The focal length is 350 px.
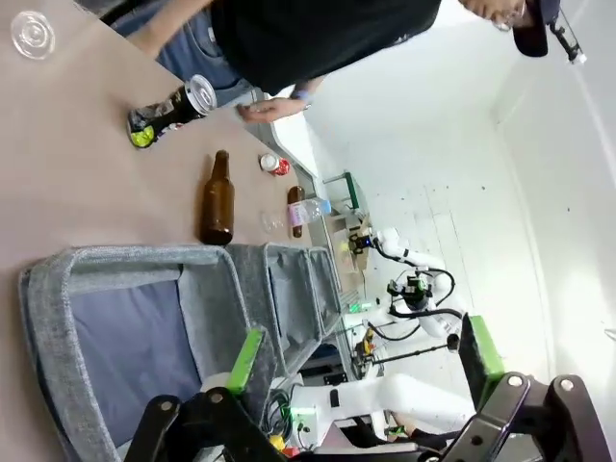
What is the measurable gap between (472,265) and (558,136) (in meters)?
1.63

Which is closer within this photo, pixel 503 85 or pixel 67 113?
pixel 67 113

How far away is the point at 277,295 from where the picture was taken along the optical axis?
30.38 inches

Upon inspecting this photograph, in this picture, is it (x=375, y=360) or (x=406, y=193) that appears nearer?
(x=375, y=360)

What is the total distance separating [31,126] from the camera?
26.6cm

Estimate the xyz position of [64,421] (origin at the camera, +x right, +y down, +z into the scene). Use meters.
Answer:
(-0.191, 0.144, 0.196)

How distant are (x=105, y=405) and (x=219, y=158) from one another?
478 millimetres

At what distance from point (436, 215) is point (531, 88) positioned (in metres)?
1.63

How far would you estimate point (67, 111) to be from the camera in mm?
319

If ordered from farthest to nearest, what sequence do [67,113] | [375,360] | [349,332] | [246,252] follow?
[375,360], [349,332], [246,252], [67,113]

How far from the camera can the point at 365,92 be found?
9.419 ft

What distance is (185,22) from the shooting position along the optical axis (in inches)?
23.52

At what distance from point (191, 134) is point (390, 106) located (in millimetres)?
2901

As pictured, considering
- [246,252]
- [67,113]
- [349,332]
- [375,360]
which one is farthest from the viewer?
[375,360]

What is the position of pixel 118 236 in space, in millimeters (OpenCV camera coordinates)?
(-229, 0, 377)

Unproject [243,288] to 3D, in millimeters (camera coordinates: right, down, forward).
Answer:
(-99, 79, 523)

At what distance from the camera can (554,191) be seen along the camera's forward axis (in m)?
2.50

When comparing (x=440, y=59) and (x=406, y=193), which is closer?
(x=440, y=59)

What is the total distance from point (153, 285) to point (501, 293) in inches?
144.54

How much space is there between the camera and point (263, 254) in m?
0.53

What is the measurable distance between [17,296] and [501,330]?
3.94 meters

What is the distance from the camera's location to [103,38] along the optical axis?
0.39m

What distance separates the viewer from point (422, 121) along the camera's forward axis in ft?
11.29
